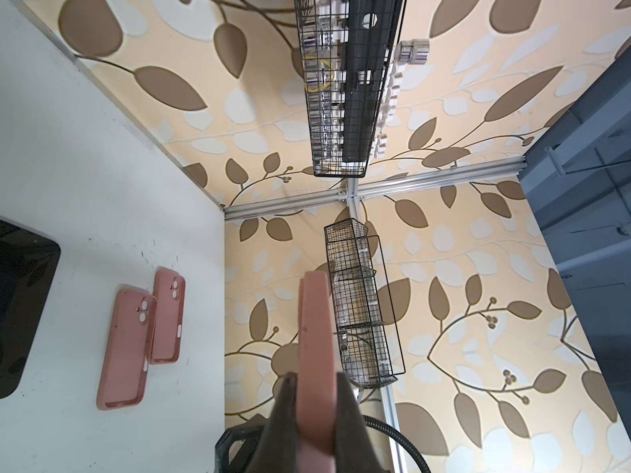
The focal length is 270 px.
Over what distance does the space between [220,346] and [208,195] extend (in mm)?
390

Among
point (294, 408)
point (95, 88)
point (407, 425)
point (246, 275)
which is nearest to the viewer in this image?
point (294, 408)

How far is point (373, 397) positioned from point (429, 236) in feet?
1.475

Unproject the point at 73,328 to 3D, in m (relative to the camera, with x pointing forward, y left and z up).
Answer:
(0.322, 0.292, -0.104)

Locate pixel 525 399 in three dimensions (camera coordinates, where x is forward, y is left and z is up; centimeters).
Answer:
(64.8, -51.2, -37.1)

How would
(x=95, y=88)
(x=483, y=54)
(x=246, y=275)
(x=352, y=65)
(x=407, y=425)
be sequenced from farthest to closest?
(x=246, y=275)
(x=407, y=425)
(x=483, y=54)
(x=95, y=88)
(x=352, y=65)

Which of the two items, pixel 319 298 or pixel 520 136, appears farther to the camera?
pixel 520 136

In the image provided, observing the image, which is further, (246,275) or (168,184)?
(246,275)

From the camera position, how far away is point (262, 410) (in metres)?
0.710

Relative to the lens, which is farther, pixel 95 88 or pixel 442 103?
pixel 442 103

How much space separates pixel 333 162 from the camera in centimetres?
43.5

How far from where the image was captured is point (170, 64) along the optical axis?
1.423 feet

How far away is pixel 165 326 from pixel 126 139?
0.313 meters

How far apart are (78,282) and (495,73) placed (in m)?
0.771

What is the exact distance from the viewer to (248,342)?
0.769 metres

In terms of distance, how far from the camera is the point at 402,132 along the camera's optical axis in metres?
0.655

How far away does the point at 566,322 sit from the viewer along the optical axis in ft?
2.262

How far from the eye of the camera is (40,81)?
1.071 ft

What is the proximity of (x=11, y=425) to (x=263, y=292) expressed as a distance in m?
0.575

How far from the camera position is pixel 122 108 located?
0.472 metres

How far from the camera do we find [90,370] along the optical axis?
33.6 cm

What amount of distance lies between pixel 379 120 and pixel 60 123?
41.5cm

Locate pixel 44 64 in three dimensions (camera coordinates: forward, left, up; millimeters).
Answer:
(335, 340, 203)
